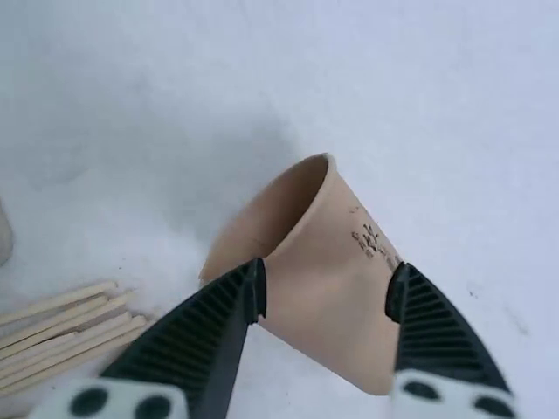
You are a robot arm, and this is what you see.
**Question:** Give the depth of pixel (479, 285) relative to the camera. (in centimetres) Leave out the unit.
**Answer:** 21.1

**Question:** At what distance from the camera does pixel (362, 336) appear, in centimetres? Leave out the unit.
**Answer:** 15.9

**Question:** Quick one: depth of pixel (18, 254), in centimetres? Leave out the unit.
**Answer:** 21.0

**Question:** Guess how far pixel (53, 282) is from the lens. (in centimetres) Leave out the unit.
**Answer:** 21.3

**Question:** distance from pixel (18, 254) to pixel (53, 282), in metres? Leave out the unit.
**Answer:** 0.023

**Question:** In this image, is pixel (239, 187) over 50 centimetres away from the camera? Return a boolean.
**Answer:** false

